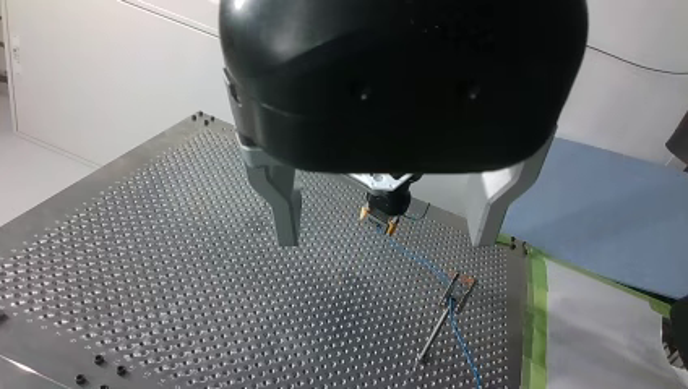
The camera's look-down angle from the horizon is 31 degrees.
